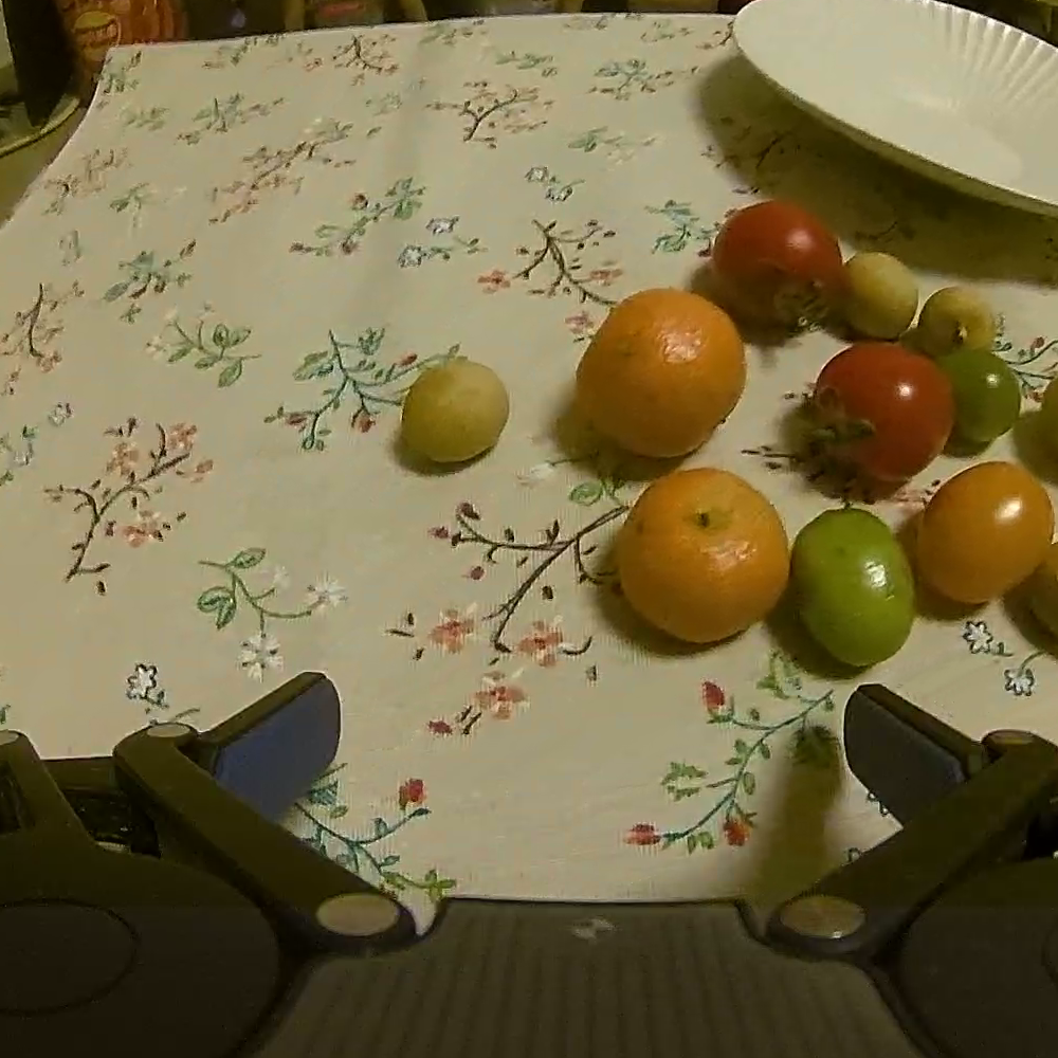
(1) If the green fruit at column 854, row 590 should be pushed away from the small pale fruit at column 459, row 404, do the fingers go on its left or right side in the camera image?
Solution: left
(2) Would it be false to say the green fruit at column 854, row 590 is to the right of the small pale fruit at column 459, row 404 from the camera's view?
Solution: no
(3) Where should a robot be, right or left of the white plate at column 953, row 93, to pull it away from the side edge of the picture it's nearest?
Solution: left
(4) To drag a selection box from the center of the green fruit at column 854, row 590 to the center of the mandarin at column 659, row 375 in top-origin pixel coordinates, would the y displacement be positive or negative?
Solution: negative
